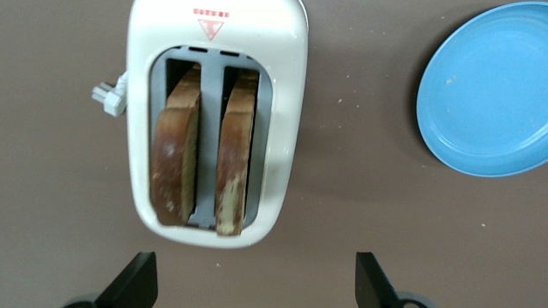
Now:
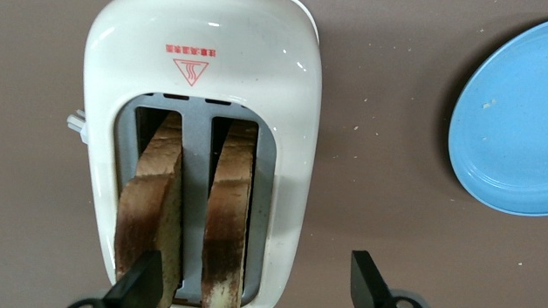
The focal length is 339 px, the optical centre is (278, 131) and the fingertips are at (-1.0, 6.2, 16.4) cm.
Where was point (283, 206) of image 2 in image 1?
[278, 135]
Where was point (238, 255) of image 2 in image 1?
[244, 161]
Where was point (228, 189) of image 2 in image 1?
[236, 115]
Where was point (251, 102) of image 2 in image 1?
[254, 53]
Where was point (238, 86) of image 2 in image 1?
[245, 40]
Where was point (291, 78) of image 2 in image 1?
[284, 34]
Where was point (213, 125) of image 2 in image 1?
[225, 73]
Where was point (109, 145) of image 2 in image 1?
[145, 87]
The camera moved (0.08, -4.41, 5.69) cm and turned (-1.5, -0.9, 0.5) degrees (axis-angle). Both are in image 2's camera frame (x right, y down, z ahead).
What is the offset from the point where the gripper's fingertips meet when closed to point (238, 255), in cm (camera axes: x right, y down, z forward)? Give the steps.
Match in image 1: (244, 161)
Lens distortion: small
Without the rotation = (244, 161) rotated by (1.5, 0.9, -0.5) degrees = (250, 152)
Parallax in y = 152 − 255 = -103 px
Pixels from centre = 152 − 131 = 21 px
Depth = (focal length × move down − pixels from centre × move ahead) ÷ parallax = (339 × (-4.41) − 21 × 5.69) ÷ (-103) = (-1494.99 − 119.49) ÷ (-103) = -1614.48 ÷ (-103) = 15.7 cm
Right of the camera = (x − centre x) × depth ÷ focal length = (238 − 278) × 15.7 ÷ 339 = -1.9 cm
Down from the camera = (y − centre y) × depth ÷ focal length = (255 − 131) × 15.7 ÷ 339 = 5.7 cm
Offset = (right, down, depth) − fingertips = (-1.9, 5.7, 15.7) − (-1.0, 6.2, 16.4) = (-0.9, -0.5, -0.7) cm
Between the fingers? yes
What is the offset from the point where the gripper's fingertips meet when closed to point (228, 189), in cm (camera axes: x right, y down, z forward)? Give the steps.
Match in image 1: (236, 115)
Lens distortion: small
Without the rotation = (236, 115) rotated by (1.5, 0.9, -0.5) degrees = (241, 106)
Parallax in y = 106 − 189 = -83 px
Pixels from centre = 106 − 131 = -25 px
Depth = (focal length × move down − pixels from centre × move ahead) ÷ parallax = (339 × (-4.41) − (-25) × 5.69) ÷ (-83) = (-1494.99 − (-142.25)) ÷ (-83) = -1352.74 ÷ (-83) = 16.3 cm
Right of the camera = (x − centre x) × depth ÷ focal length = (228 − 278) × 16.3 ÷ 339 = -2.4 cm
Down from the camera = (y − centre y) × depth ÷ focal length = (189 − 131) × 16.3 ÷ 339 = 2.8 cm
Offset = (right, down, depth) − fingertips = (-2.4, 2.8, 16.3) − (-1.0, 6.2, 16.4) = (-1.4, -3.4, -0.1) cm
Between the fingers? no
